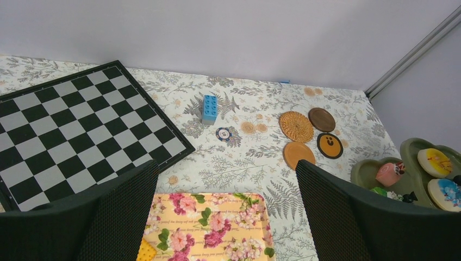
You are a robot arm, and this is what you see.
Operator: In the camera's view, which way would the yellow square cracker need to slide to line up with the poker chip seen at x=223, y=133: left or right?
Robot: right
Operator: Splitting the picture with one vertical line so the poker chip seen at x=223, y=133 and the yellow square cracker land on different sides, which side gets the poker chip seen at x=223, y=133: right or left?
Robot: right
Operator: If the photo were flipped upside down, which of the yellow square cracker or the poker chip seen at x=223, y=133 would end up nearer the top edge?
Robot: the yellow square cracker
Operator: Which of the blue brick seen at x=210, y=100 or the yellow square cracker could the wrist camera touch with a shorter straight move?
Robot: the yellow square cracker
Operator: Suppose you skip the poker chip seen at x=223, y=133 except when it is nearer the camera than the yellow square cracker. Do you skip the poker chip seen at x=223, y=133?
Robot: yes
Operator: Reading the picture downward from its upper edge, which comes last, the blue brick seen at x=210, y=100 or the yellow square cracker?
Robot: the yellow square cracker
